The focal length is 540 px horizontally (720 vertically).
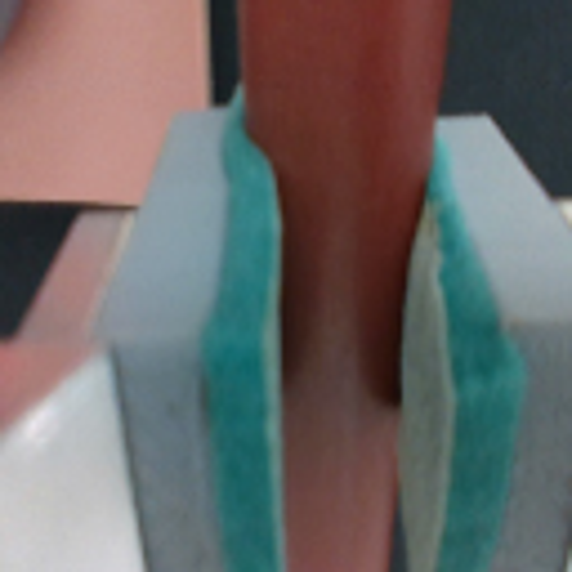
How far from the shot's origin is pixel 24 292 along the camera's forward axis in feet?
0.800

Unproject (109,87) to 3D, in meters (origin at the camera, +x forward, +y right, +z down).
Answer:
(0.206, -0.066, -0.057)

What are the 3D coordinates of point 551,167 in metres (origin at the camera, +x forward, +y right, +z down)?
(0.229, 0.111, -0.039)

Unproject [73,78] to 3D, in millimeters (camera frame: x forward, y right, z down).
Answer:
(205, -79, -59)

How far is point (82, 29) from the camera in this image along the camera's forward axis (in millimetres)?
200

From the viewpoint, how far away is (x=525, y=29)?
8.39 inches

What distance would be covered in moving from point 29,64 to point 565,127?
0.211 metres

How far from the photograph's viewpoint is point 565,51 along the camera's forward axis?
21.6 cm

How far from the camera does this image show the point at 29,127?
0.210 meters

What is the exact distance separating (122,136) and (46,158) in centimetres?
3.1

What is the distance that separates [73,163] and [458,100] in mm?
154

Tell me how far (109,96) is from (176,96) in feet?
0.083

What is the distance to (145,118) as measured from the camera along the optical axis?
209 mm

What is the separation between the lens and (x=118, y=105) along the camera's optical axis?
20.8 cm

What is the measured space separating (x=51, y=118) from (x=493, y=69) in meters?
0.172

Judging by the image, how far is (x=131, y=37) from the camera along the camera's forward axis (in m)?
0.201

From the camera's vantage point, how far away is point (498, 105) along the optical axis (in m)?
0.221
